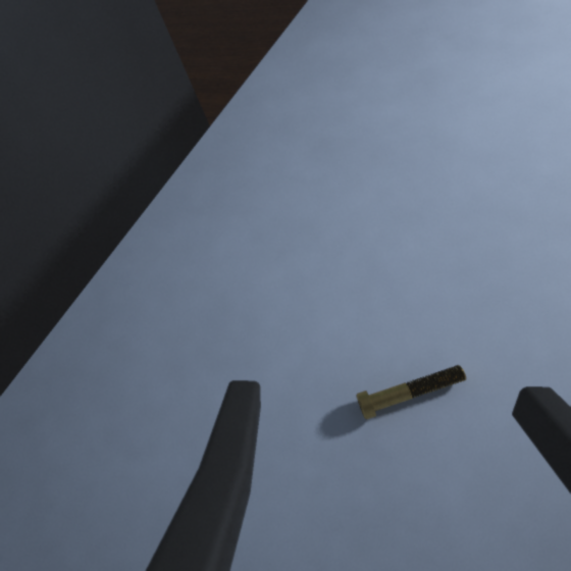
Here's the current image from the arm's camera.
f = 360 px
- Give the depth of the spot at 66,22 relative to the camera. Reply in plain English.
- From the viewpoint of this photo, the spot at 66,22 is 46cm away.
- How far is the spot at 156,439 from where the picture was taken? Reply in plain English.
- In this image, the depth of the spot at 156,439 is roughly 19cm.
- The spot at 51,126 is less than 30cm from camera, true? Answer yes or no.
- No.
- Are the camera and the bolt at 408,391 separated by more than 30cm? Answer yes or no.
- No.
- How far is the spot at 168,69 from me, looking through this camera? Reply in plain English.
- The spot at 168,69 sits 62cm from the camera.
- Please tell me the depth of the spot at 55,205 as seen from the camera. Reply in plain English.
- The spot at 55,205 has a depth from the camera of 50cm.
